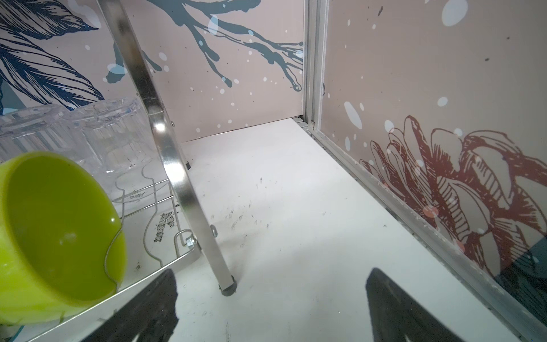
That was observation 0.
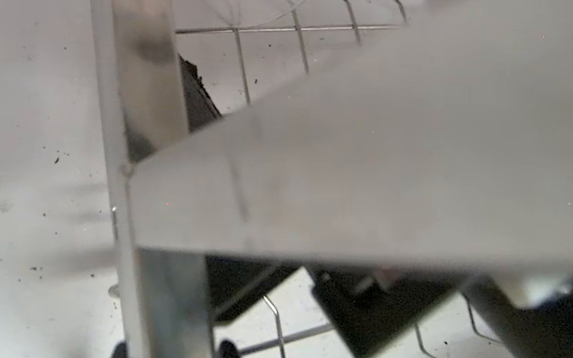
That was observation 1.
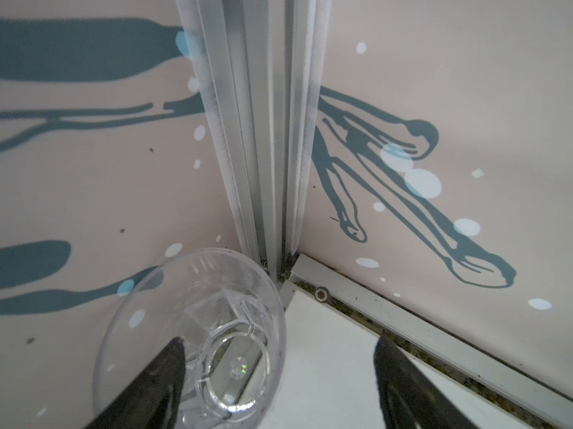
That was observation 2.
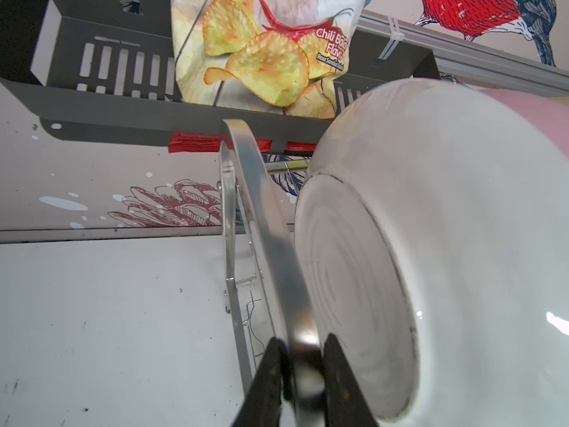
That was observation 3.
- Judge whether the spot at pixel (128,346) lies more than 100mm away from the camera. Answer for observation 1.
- No
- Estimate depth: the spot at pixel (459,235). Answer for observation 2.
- The depth is 146mm.
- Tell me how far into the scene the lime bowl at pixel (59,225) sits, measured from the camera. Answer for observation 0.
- Somewhere near 151mm.
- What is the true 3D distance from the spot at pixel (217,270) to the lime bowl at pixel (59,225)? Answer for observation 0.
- Somewhere around 128mm.
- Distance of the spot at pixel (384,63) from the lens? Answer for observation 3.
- Roughly 299mm from the viewpoint.
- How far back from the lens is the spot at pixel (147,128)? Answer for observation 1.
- Looks like 75mm.
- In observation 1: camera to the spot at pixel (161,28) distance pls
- The camera is 77mm from the spot at pixel (161,28).
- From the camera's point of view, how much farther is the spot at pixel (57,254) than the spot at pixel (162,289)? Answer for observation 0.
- 60mm.
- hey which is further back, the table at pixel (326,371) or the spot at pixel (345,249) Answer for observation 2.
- Probably the spot at pixel (345,249).
